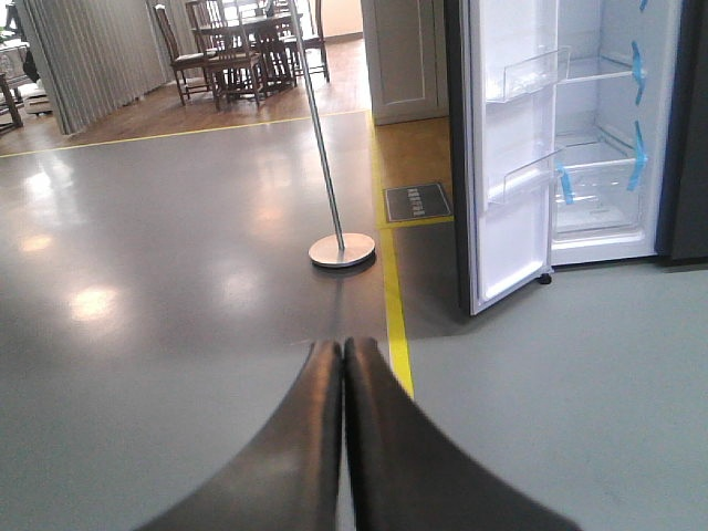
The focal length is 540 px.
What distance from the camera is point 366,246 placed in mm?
2188

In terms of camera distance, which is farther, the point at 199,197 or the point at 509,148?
the point at 199,197

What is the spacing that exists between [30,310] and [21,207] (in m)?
1.569

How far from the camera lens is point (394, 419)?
0.083m

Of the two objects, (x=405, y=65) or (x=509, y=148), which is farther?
(x=405, y=65)

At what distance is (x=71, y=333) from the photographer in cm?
198.3

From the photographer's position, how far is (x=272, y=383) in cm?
154.7

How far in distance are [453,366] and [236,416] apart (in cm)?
59.5

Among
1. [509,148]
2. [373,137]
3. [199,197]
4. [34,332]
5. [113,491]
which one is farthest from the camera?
[373,137]

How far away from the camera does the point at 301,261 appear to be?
2225mm

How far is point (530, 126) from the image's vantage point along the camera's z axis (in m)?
1.513

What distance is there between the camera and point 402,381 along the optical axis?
1469 millimetres

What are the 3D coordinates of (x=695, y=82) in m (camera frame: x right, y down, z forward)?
(0.980, -0.443, 1.518)

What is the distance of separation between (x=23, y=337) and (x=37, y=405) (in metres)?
0.478

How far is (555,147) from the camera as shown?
1583 millimetres

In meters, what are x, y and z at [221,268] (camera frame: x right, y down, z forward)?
(-0.496, 0.108, 2.285)

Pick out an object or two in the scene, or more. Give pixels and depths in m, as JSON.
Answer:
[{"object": "door", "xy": [509, 166], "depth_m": 1.503}]

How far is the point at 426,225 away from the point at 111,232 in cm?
164.3
